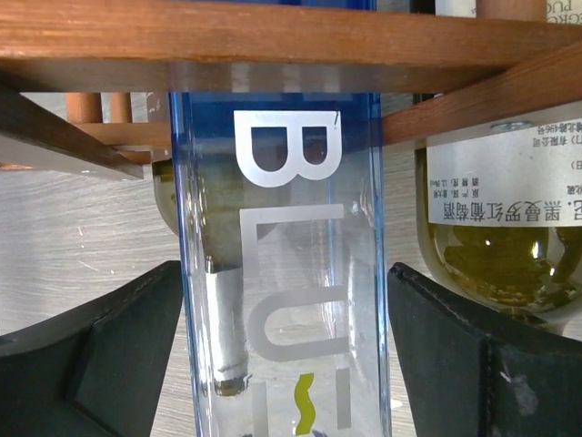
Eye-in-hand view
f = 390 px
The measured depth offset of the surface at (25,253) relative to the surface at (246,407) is three hundred ninety-nine millimetres.
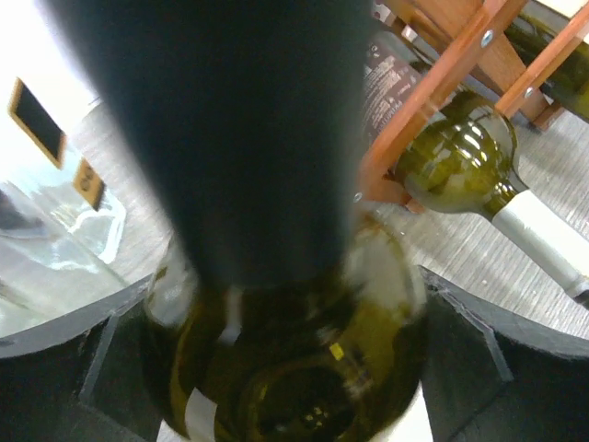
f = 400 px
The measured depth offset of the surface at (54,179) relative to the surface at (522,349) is one hundred ninety millimetres.
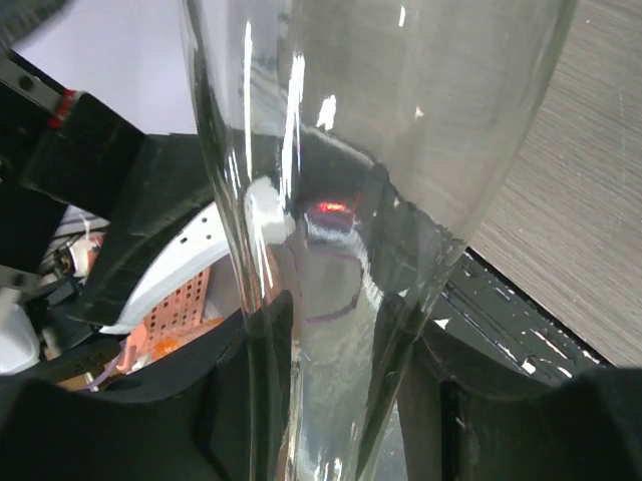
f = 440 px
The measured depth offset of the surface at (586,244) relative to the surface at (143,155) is one hundred twenty-nine millimetres.
